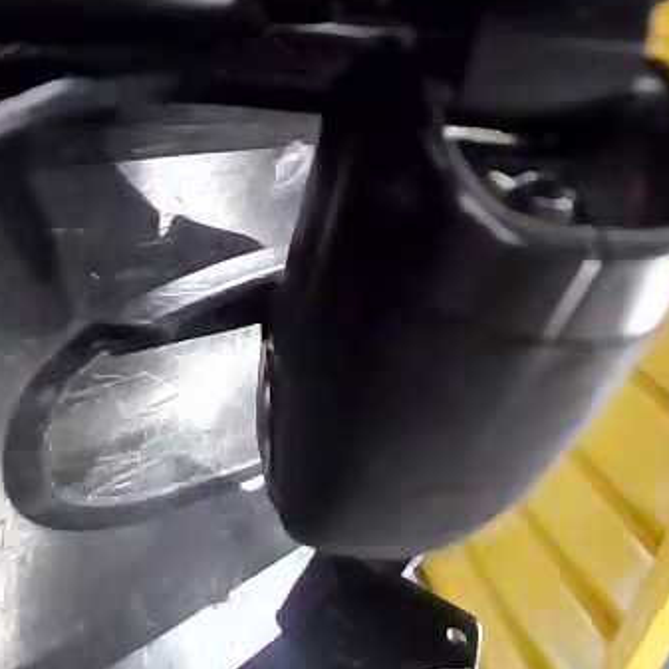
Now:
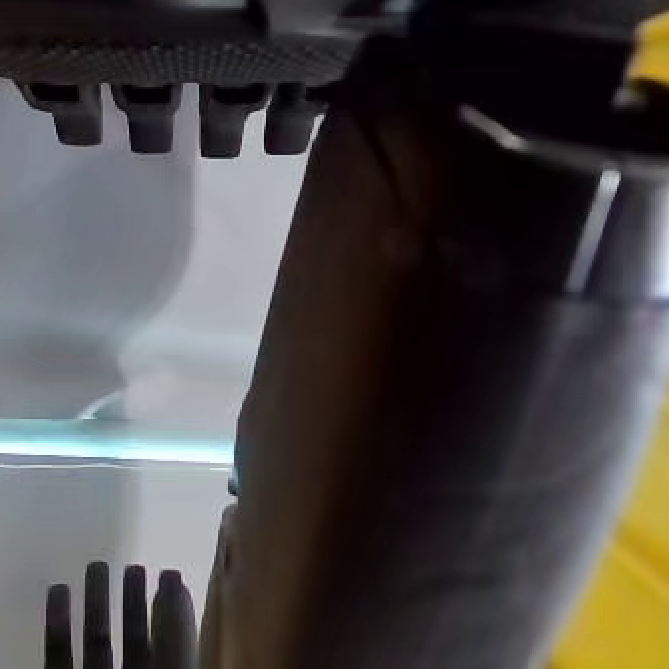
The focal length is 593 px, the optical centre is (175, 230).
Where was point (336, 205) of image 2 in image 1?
on the gripper
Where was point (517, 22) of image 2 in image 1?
on the gripper
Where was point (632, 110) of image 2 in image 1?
on the gripper
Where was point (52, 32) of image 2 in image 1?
on the gripper
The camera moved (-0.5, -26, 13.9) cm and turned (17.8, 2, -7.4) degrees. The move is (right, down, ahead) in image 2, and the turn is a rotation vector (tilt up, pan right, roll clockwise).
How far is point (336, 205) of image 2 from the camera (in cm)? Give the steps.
In image 1: it moves with the camera, so can't triangulate
Depth ≈ 5.7 cm
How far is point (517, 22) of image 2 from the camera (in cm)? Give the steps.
In image 1: it moves with the camera, so can't triangulate
Depth ≈ 5.2 cm
